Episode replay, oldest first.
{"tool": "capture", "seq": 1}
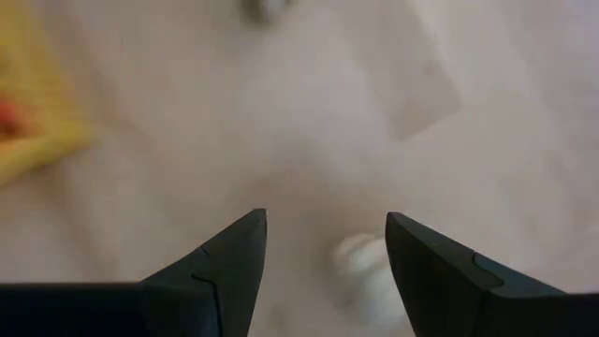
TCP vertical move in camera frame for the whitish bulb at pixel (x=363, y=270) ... down
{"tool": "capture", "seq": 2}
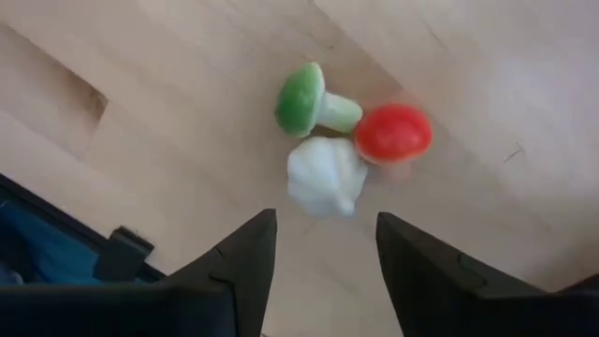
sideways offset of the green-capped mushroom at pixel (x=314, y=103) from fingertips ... left 0.6 centimetres
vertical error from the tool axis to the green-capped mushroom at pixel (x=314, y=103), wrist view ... up 3.9 centimetres
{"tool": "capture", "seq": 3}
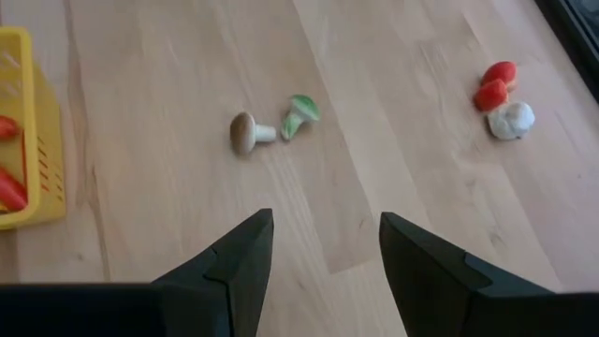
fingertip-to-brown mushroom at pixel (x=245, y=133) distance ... 12.5 centimetres
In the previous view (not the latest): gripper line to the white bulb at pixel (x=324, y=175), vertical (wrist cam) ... up 1.2 centimetres
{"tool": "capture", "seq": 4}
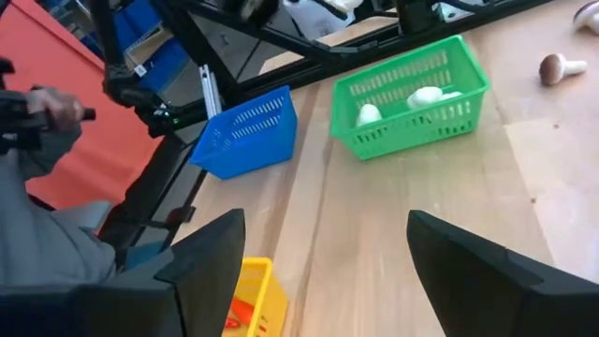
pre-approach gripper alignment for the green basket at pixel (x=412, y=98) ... right 11.5 centimetres / up 1.1 centimetres
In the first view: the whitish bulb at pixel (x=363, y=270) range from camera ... 18.4 centimetres
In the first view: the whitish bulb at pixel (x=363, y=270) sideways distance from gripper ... right 2.8 centimetres
